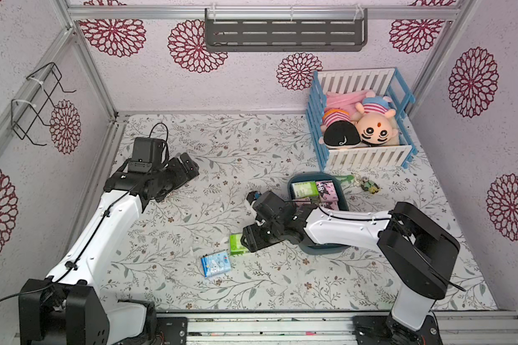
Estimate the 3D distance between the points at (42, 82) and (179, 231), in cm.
54.6
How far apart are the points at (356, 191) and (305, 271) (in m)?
0.321
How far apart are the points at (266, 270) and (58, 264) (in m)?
0.556
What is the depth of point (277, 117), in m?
1.230
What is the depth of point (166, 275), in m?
0.850
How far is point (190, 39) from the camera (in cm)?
104.6
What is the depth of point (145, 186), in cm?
58.9
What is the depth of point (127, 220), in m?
0.532
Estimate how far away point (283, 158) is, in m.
1.100
